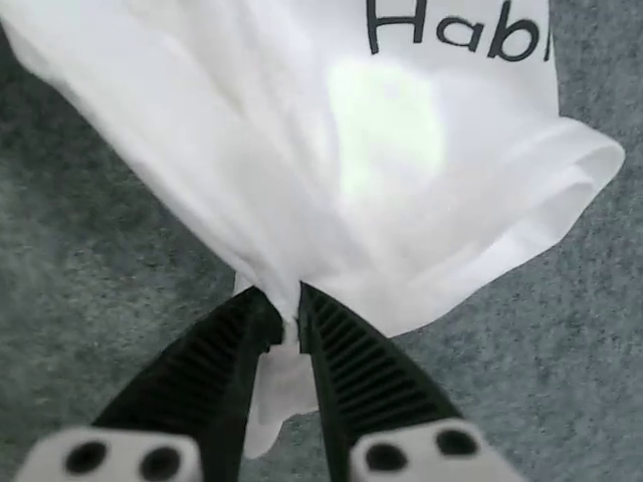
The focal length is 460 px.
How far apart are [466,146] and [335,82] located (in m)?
0.053

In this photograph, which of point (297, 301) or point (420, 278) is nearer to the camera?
point (297, 301)

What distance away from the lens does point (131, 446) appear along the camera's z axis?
0.237 ft

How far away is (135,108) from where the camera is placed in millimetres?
128

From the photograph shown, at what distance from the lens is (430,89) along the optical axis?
6.02 inches

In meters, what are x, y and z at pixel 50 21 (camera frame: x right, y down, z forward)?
(-0.070, -0.056, 0.120)

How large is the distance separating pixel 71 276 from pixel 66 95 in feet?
0.195

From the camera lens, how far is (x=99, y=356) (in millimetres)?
167

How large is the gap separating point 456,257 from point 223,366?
0.354ft

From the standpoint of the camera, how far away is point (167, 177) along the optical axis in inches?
5.18

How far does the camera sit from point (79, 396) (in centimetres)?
17.0

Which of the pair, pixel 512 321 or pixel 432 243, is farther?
pixel 512 321

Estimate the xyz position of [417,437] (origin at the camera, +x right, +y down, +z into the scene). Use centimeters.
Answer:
(1.7, 3.4, 7.7)

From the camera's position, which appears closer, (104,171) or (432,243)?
(104,171)

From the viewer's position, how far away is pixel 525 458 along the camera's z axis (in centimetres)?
26.3

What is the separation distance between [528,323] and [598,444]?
125 mm

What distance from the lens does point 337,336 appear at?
0.362 ft

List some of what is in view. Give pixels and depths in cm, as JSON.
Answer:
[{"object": "white shirt", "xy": [382, 151], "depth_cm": 15.4}]
